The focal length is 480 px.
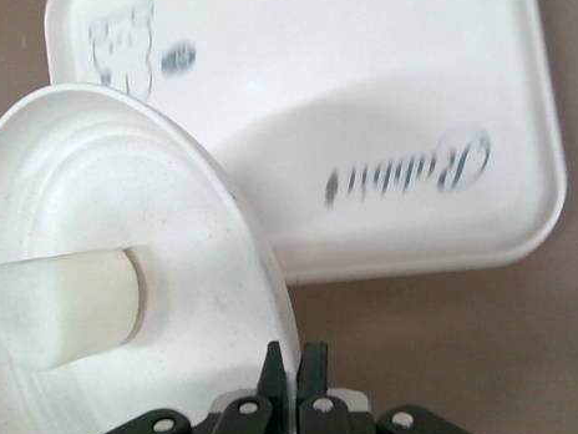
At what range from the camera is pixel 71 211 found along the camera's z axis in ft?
0.731

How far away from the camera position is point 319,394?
0.127 meters

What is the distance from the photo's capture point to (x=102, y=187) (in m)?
0.210

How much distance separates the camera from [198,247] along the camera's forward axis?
18.7 centimetres

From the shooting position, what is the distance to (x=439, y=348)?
0.771 ft

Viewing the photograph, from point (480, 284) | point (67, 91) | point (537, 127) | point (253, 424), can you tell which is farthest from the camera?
point (480, 284)

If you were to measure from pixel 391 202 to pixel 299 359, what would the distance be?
0.373 feet

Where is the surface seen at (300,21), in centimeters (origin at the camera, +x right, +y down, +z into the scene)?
(0.6, -10.5, 25.5)

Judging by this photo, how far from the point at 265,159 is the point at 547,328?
0.541ft

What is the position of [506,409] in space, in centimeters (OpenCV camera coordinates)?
(10.2, 9.0, 22.1)

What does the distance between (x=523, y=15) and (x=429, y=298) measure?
0.139m

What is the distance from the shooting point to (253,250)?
146 mm

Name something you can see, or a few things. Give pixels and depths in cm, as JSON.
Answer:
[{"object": "plate", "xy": [90, 191], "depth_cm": 21.4}, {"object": "bun", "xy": [64, 306], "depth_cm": 18.4}]

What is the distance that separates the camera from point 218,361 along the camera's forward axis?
0.189m

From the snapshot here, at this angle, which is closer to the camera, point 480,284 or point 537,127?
point 537,127

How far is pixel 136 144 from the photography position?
7.63 inches

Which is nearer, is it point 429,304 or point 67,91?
point 67,91

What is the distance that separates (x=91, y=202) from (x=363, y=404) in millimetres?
144
